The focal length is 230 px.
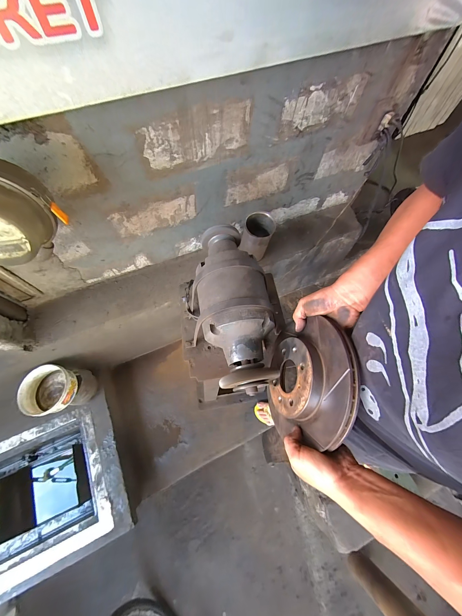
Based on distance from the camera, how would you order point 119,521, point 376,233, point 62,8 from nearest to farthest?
point 62,8
point 119,521
point 376,233

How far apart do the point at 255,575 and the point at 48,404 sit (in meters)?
1.808

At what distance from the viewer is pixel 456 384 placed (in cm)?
21.2

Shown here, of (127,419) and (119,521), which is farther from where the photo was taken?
(127,419)

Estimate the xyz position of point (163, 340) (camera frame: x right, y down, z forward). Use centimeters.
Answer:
(-40.6, 19.2, 136.1)

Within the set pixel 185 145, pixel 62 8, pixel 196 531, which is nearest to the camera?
pixel 62 8

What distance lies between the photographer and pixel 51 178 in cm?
58.4

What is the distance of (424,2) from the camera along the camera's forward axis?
561 millimetres

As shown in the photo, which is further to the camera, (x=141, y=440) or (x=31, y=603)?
(x=31, y=603)

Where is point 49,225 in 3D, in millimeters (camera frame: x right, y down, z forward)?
(-385, -175, 484)

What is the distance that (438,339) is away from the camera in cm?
23.9

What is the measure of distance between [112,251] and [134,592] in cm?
208.9

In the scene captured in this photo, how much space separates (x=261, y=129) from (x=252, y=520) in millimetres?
2336

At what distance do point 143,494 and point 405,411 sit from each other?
121.8cm

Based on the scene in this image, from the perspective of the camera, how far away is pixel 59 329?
0.898 meters

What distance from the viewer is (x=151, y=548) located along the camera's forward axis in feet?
5.027

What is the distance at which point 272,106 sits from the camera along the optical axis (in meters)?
0.658

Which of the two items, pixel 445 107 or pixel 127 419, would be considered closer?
pixel 127 419

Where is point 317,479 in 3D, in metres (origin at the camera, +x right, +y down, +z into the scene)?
(0.130, 0.257, 0.342)

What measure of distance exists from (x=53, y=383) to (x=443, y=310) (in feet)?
4.335

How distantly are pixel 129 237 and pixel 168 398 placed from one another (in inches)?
34.69

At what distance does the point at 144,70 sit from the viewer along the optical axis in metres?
0.446

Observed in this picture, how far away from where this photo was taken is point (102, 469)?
3.350ft
